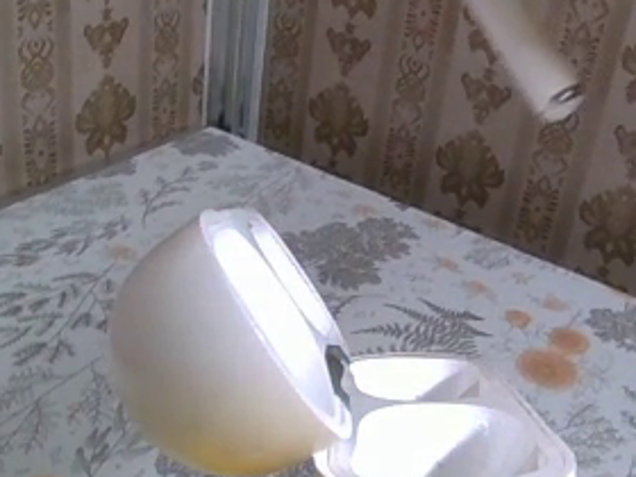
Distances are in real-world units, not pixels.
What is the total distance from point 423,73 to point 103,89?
275mm

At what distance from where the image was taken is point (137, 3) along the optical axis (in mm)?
768

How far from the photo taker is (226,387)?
6.4cm

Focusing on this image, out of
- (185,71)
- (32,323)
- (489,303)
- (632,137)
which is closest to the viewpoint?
(32,323)

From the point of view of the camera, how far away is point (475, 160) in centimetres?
77.4

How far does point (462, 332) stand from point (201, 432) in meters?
0.545

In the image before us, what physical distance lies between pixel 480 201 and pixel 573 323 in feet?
0.639

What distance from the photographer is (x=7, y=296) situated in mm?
584

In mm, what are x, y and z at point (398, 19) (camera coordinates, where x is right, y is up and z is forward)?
(71, 192, 769)

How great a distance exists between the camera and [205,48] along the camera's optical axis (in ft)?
2.830

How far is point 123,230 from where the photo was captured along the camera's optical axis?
26.33 inches

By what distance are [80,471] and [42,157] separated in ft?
1.160

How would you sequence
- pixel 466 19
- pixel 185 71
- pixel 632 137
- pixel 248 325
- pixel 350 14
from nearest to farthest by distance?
pixel 248 325 → pixel 632 137 → pixel 466 19 → pixel 350 14 → pixel 185 71

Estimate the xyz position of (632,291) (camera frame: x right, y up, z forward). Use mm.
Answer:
(269, -46, 731)

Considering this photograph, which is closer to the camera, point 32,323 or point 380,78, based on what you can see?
point 32,323

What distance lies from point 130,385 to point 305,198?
67.3 cm

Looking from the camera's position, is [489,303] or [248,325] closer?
[248,325]

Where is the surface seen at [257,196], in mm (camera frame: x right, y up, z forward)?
(-48, 35, 739)

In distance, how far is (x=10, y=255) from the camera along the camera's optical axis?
626mm

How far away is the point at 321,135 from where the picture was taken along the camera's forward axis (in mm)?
868

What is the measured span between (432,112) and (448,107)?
0.017 metres

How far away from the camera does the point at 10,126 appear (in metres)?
0.708

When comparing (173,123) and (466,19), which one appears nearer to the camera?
(466,19)
